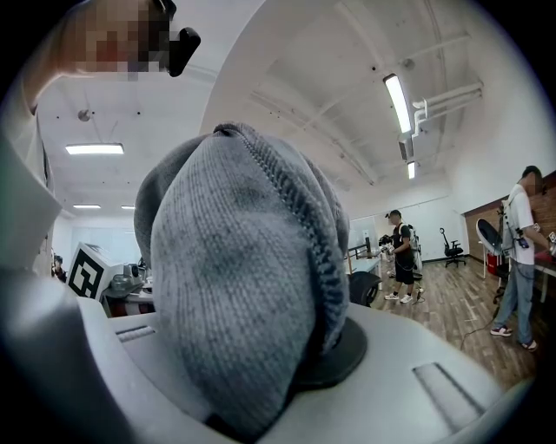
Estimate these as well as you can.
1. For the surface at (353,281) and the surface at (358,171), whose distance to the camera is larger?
The surface at (358,171) sits farther back.
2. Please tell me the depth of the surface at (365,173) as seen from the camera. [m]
3.71 m, roughly.
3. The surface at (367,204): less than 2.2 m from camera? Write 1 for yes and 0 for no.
0
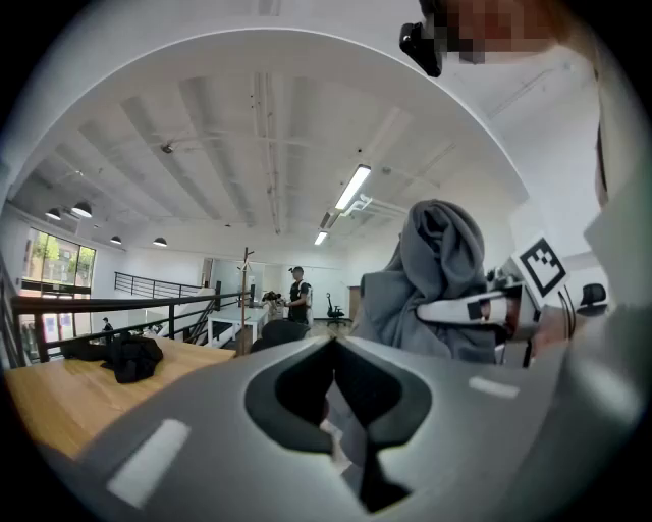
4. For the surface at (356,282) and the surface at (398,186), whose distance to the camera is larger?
The surface at (356,282) sits farther back.
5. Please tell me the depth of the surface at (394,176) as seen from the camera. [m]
2.47 m, roughly.
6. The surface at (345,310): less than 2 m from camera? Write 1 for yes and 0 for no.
0
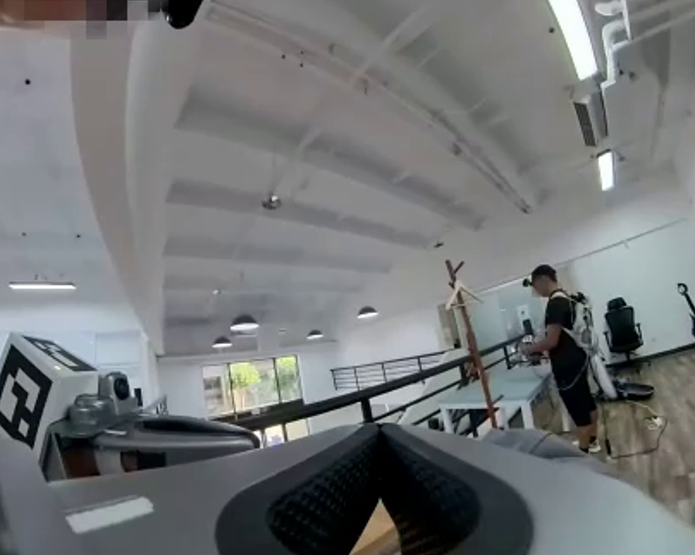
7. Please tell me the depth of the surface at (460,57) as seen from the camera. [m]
1.71 m, roughly.
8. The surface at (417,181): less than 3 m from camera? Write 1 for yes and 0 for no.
0
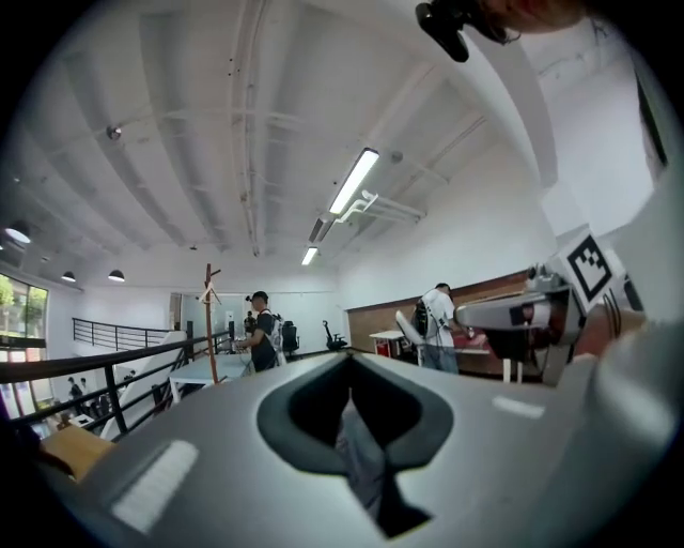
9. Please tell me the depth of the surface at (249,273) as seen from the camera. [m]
4.78 m, roughly.
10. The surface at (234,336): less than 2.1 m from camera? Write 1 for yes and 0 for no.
0
